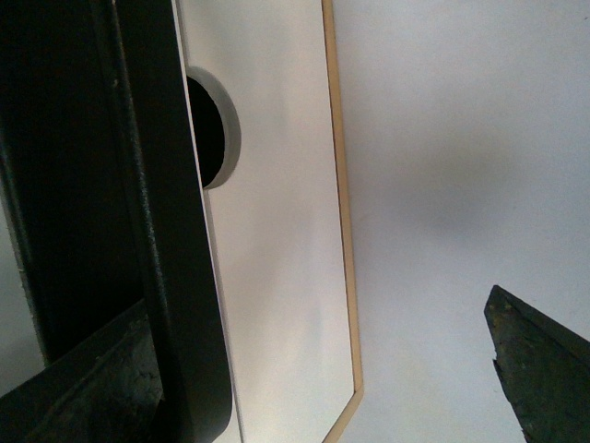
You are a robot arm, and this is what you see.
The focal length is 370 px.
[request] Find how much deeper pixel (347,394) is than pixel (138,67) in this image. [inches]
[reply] 7 inches
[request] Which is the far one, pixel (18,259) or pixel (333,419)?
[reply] pixel (333,419)
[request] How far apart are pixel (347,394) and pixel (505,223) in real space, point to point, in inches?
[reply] 5 inches
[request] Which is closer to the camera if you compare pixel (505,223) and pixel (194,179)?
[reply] pixel (194,179)
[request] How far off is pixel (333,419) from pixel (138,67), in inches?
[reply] 8 inches
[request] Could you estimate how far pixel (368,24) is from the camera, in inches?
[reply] 8 inches
